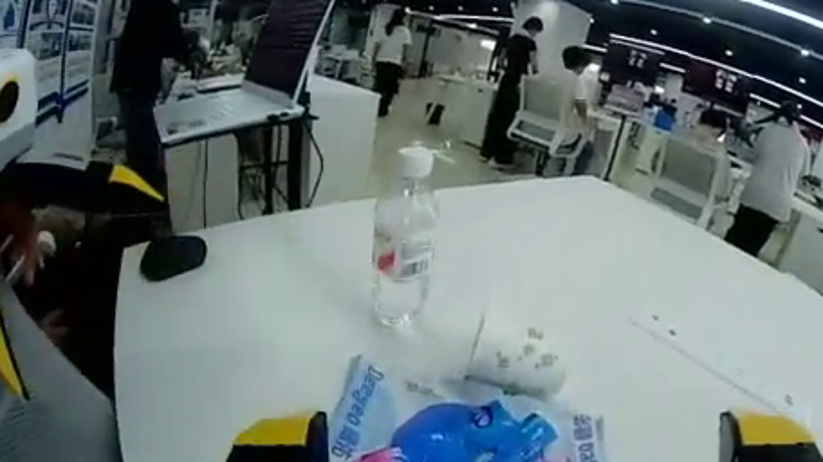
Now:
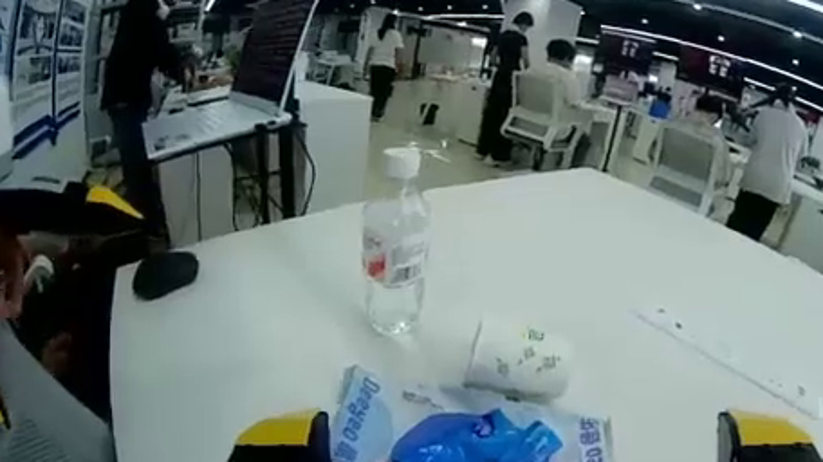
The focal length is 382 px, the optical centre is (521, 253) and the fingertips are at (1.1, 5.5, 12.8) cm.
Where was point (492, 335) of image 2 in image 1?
[493, 331]
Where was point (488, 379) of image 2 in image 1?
[488, 373]
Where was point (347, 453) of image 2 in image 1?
[349, 437]
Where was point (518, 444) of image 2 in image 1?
[515, 435]
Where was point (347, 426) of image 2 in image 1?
[350, 412]
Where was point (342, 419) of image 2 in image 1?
[345, 405]
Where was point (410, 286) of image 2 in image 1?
[416, 281]
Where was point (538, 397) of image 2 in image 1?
[535, 392]
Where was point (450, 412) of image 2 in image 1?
[450, 402]
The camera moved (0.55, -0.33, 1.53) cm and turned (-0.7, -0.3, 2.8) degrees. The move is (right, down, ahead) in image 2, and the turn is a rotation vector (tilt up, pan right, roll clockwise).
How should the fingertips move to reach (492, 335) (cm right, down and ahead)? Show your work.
Match in image 1: (493, 331)
Lens distortion: small
Without the rotation = (493, 331) rotated by (0.7, 0.3, -2.8) degrees = (499, 327)
Parallax in y = 327 − 335 = -8 px, too small to triangulate
Estimated depth ≈ 29.6 cm
Right of the camera ≈ -2.3 cm
Down from the camera ≈ 6.5 cm
Offset = (right, down, depth) − fingertips = (-2.3, 6.5, 29.6) − (1.1, 5.5, 12.8) = (-3.4, 1.0, 16.8) cm
Between the fingers? no
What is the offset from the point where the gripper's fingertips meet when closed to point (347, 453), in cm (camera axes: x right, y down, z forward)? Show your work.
Match in image 1: (349, 437)
Lens distortion: too large to triangulate
Estimated depth ≈ 22.2 cm
Right of the camera ≈ -12.3 cm
Down from the camera ≈ 14.1 cm
Offset = (right, down, depth) − fingertips = (-12.3, 14.1, 22.2) − (1.1, 5.5, 12.8) = (-13.4, 8.6, 9.4) cm
Between the fingers? no
